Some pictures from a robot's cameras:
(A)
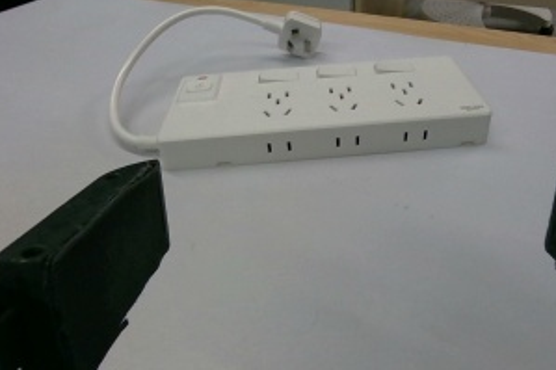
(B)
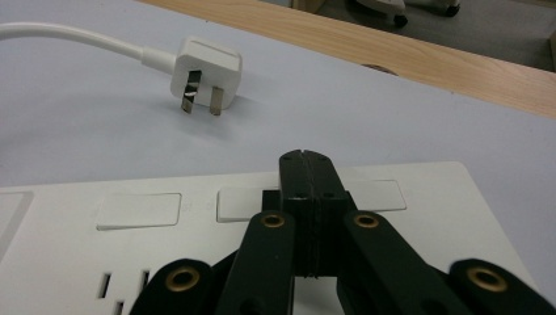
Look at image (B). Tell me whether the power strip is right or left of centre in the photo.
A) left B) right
A)
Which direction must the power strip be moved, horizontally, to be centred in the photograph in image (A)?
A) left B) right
A)
